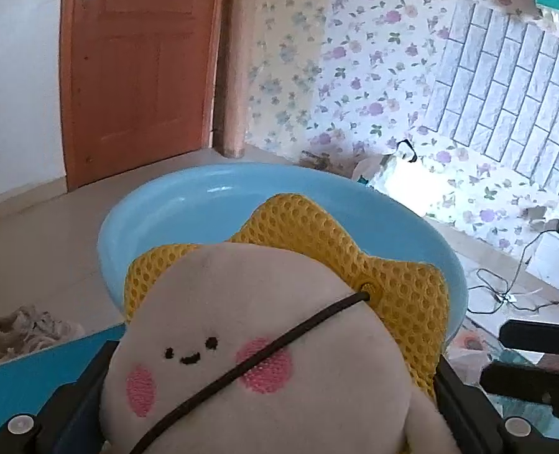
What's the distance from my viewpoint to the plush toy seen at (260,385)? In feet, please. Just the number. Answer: 0.2
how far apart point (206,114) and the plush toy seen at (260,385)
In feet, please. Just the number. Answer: 6.8
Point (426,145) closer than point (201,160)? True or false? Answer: true
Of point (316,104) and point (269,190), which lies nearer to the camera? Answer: point (269,190)
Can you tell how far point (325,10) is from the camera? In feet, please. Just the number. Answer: 5.0
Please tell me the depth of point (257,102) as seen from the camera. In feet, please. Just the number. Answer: 6.4
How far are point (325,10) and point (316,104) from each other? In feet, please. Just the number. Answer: 1.5
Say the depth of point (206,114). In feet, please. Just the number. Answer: 6.6
